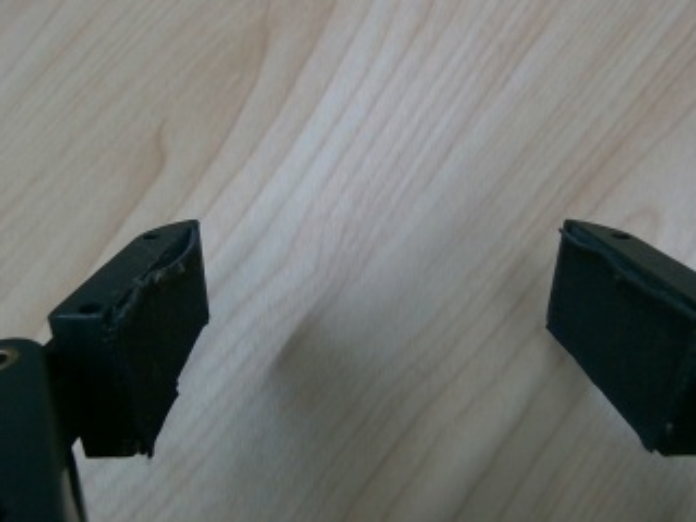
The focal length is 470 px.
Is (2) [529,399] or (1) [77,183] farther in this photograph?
(1) [77,183]

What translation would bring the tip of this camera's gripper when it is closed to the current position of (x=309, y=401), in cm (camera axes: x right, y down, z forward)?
(-1.8, 3.1, 0.0)

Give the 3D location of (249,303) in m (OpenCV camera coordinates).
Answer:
(-0.026, 0.011, 0.124)

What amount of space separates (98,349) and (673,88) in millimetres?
141

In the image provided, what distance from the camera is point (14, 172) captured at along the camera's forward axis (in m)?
0.159

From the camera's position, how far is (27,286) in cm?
14.1

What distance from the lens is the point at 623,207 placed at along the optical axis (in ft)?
0.367

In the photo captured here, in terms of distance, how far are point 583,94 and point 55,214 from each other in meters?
0.160

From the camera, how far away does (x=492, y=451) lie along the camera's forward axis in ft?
0.329

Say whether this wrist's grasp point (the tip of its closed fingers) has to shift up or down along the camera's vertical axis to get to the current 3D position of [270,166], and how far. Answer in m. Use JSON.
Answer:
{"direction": "up", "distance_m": 0.030}

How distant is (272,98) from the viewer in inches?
5.74

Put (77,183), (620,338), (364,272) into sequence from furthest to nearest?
(77,183) → (364,272) → (620,338)

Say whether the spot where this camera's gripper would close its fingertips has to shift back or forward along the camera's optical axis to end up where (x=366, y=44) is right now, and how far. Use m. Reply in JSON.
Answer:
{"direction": "forward", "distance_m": 0.034}

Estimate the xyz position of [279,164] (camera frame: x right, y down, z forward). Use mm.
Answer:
(-20, -28, 137)

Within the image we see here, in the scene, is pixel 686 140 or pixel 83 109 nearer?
pixel 686 140

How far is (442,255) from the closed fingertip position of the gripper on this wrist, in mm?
15

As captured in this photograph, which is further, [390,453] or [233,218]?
[233,218]

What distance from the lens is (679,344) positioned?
6.5cm

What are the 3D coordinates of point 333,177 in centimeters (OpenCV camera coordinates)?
(-0.4, -2.3, 13.1)

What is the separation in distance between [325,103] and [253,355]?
0.250ft

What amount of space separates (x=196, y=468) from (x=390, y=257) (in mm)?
69

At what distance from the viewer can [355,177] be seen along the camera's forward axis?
0.130 metres

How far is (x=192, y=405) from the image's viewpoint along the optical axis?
0.386 feet

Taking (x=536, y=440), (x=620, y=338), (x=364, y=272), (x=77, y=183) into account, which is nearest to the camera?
(x=620, y=338)

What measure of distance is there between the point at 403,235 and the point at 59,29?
162 millimetres

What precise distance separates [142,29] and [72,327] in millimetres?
145

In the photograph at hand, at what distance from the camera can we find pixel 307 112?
5.56 inches
